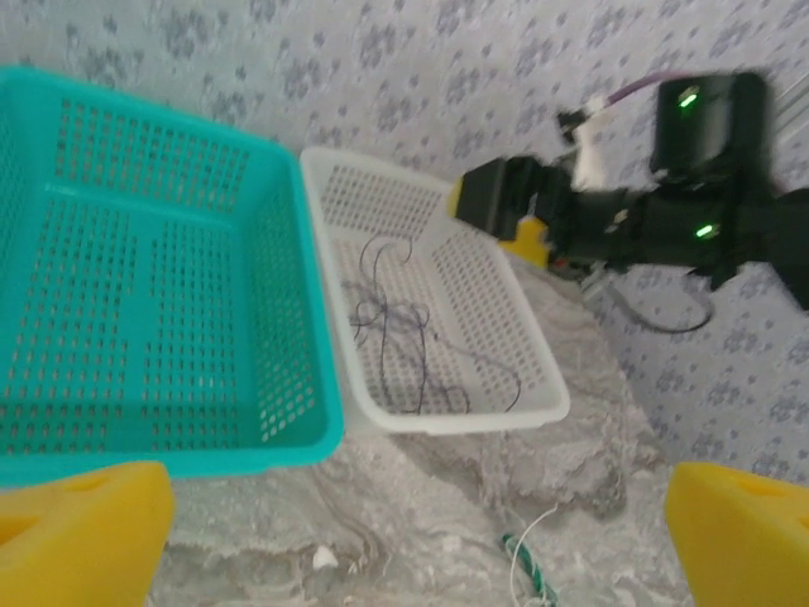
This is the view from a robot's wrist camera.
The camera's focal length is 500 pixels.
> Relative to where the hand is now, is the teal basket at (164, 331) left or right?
left
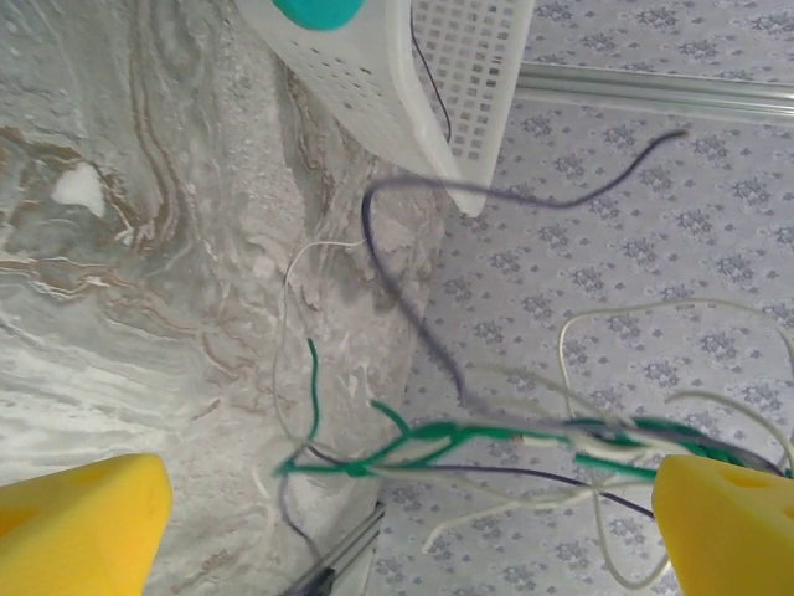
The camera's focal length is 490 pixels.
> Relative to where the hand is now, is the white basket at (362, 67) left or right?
left
